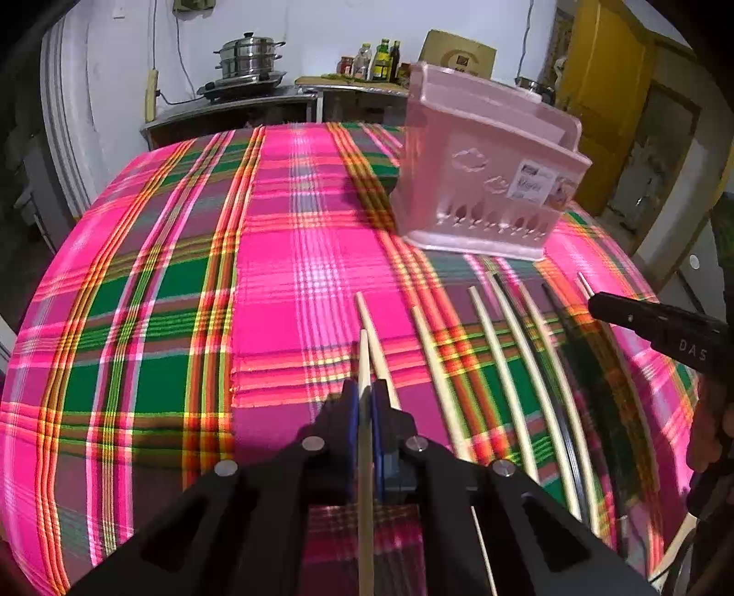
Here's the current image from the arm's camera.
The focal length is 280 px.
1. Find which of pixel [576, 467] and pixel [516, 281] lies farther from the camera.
pixel [516, 281]
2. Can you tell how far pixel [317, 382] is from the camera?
136mm
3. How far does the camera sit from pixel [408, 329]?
162mm
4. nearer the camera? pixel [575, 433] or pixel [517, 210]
pixel [575, 433]
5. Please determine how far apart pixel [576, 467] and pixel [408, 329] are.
136mm
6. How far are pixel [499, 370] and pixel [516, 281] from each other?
89mm
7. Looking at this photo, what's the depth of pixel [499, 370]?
148mm
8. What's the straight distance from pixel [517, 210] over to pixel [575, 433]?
166mm
